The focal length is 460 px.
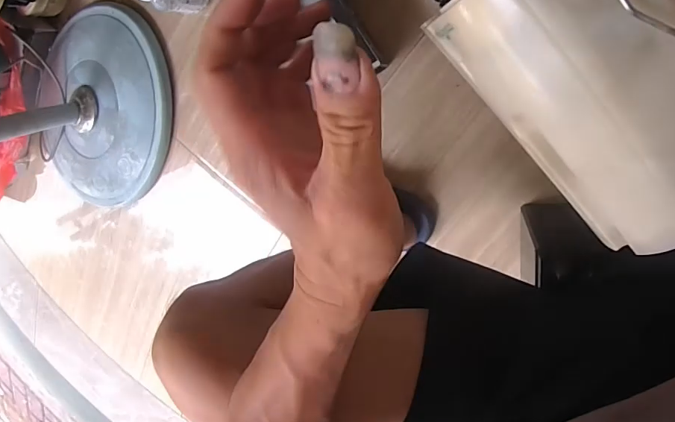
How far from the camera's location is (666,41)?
0.11 metres

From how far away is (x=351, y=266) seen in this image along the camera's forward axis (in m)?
0.20

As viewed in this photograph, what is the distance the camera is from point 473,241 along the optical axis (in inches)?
28.66

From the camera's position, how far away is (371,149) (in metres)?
0.16

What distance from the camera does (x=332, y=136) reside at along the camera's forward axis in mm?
159

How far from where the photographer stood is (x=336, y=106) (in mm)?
152

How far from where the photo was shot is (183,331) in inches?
14.17
